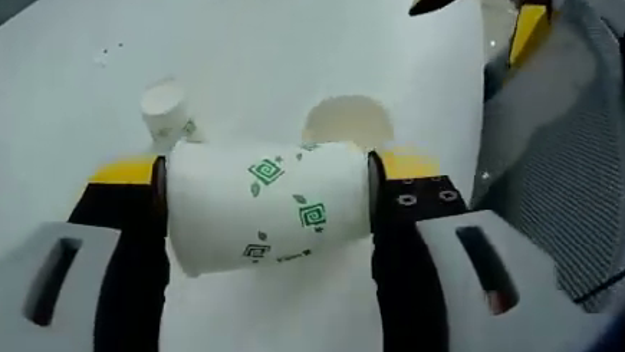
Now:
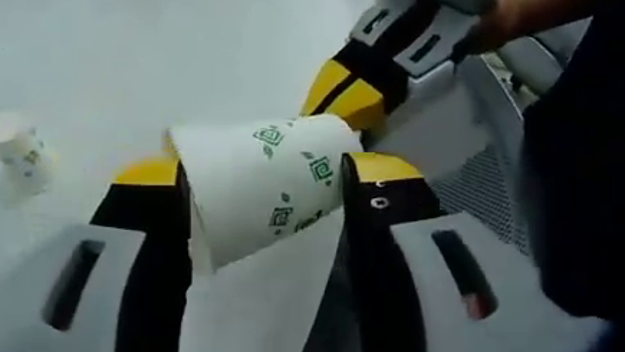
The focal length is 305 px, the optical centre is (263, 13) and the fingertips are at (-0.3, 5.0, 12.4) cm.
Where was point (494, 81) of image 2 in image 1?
[593, 15]
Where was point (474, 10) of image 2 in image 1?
out of view
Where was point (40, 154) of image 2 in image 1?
[196, 125]
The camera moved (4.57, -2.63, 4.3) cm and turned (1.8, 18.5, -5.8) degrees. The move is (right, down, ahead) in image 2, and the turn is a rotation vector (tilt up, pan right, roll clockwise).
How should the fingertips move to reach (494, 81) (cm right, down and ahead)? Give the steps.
Same point in image 1: (593, 15)
Lens distortion: too large to triangulate
Estimated depth: about 23.6 cm
Right of the camera: about 23.4 cm
Down from the camera: about 6.9 cm
Offset = (right, down, depth) - fingertips = (23.4, 6.9, 23.6) - (-0.3, 5.0, 12.4) = (23.7, 1.9, 11.2) cm
Between the fingers? no
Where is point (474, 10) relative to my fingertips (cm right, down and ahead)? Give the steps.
Same point in image 1: out of view, so can't triangulate
Estimated depth: about 16.5 cm
Right of the camera: about 13.9 cm
Down from the camera: about -0.2 cm
Offset = (right, down, depth) - fingertips = (13.9, -0.2, 16.5) - (-0.3, 5.0, 12.4) = (14.2, -5.2, 4.1) cm
Between the fingers? no
